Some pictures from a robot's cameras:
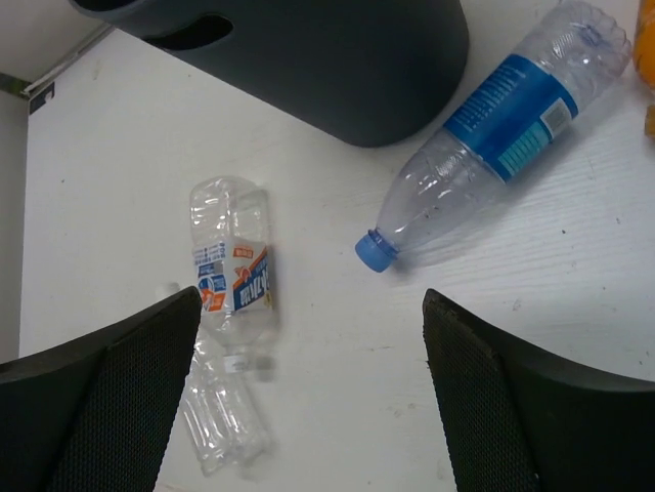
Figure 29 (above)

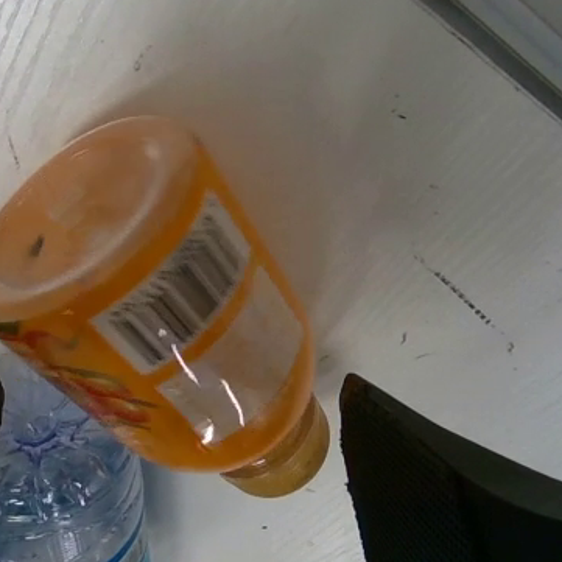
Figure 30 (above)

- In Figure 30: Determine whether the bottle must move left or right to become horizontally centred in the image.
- Right.
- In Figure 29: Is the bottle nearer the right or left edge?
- Right.
